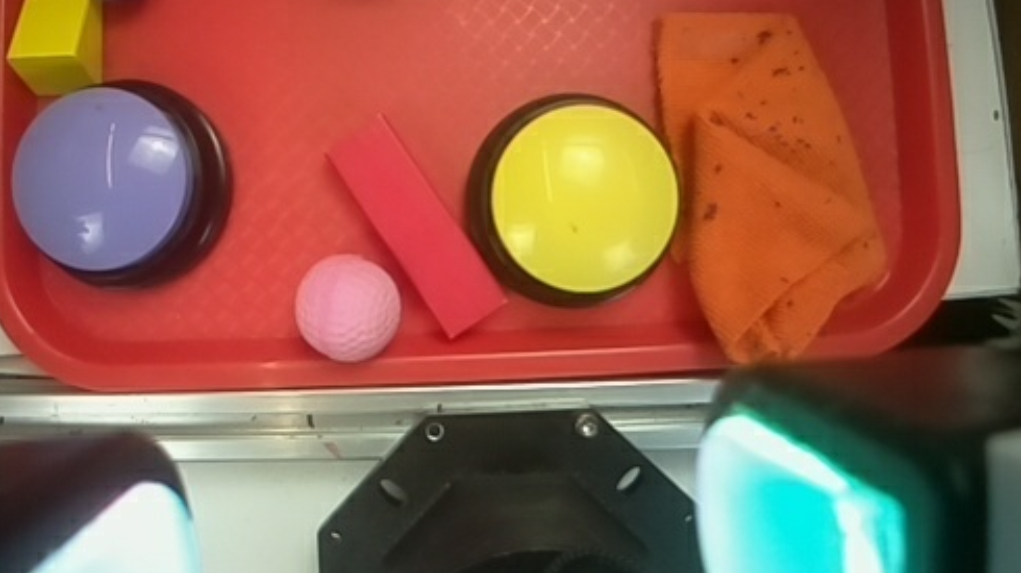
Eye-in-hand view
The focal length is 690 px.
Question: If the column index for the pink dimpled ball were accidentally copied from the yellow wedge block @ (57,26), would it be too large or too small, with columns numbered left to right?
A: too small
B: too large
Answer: A

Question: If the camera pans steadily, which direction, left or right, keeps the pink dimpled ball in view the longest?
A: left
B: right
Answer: A

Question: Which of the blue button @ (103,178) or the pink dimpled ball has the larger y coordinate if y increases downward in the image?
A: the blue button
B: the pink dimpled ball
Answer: B

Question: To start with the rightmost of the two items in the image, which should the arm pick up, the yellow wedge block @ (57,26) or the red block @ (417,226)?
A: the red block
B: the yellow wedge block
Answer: A

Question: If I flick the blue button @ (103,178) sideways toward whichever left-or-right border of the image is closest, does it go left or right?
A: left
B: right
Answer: A

